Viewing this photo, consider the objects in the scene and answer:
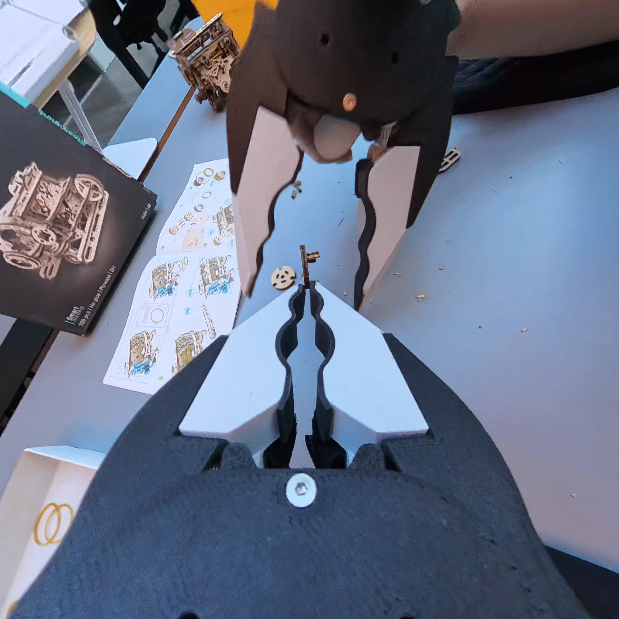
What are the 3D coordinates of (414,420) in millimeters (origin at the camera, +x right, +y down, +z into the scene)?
(27, 28, 67)

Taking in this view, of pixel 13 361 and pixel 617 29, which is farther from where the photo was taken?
pixel 13 361

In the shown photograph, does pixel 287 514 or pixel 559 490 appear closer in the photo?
pixel 287 514

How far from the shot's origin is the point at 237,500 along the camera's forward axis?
49 mm

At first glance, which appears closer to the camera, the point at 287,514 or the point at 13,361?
the point at 287,514

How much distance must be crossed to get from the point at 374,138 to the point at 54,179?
331mm

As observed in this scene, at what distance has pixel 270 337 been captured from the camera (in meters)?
0.095

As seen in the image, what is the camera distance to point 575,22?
0.605ft

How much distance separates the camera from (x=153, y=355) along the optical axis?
261 mm

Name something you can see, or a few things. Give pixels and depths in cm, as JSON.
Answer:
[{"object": "dark kit box", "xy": [63, 214], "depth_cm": 27.5}, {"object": "assembled wooden model", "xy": [207, 63], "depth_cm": 36.4}, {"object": "open instruction sheet", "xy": [187, 278], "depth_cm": 27.8}, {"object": "grey worktop", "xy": [502, 268], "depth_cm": 18.6}]

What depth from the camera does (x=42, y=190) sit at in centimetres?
26.2

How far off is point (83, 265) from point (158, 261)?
0.075 meters

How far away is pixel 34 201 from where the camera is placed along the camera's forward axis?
257 mm

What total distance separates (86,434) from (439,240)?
0.368 m

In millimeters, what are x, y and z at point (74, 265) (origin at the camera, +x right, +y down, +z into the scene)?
(-256, -48, 284)

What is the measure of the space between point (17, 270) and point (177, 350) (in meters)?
0.172

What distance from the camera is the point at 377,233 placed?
150 mm

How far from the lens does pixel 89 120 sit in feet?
9.162
